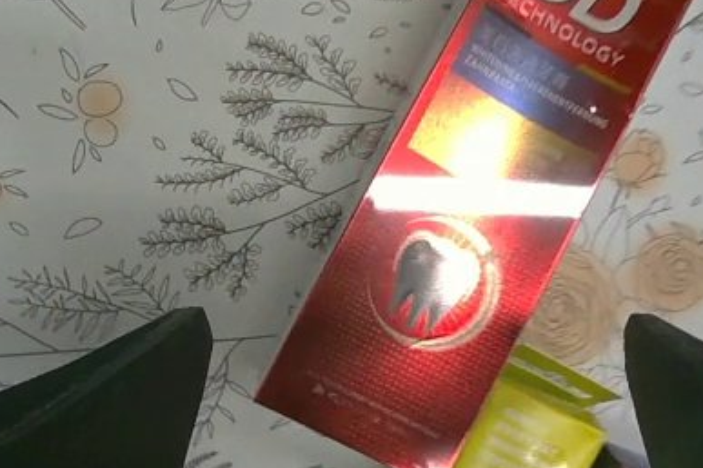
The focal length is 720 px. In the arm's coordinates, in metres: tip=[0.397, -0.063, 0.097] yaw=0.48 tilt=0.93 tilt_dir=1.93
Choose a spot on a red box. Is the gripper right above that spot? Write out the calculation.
Red box: at (422, 300)
Where the gripper would land: (393, 316)
Error right in the picture ≈ 0.007 m
Error up in the picture ≈ 0.004 m
Picture right, in the arm's axes = (cos(yaw), sin(yaw)) = (cos(0.48), sin(0.48)) = (0.887, 0.462)
Picture up, in the arm's axes = (-sin(yaw), cos(yaw)) = (-0.462, 0.887)
Move = error right × picture right + error up × picture up = 0.007 × (0.887, 0.462) + 0.004 × (-0.462, 0.887) = (0.004, 0.007) m
Goal = tip + move = (0.397, -0.063) + (0.004, 0.007) = (0.401, -0.056) m
Length of the move = √(0.004² + 0.007²) = 0.008 m
Lined up (within 0.02 m)? 0.008 < 0.02, so yes
